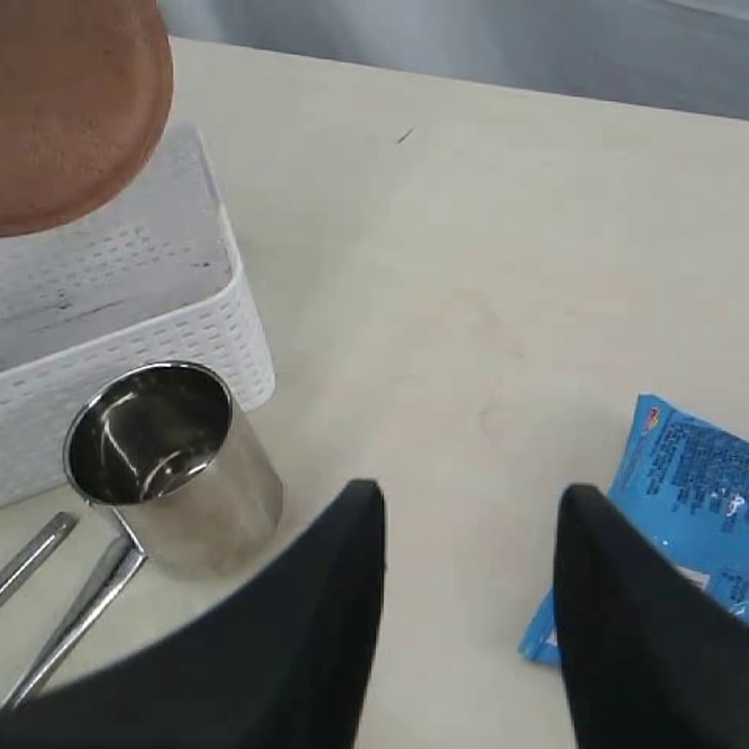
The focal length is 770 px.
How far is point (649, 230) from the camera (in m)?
0.447
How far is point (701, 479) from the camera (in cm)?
31.8
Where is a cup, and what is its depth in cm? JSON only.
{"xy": [163, 451], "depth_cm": 34.8}
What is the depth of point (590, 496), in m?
0.111
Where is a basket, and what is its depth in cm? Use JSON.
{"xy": [134, 284], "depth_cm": 45.9}
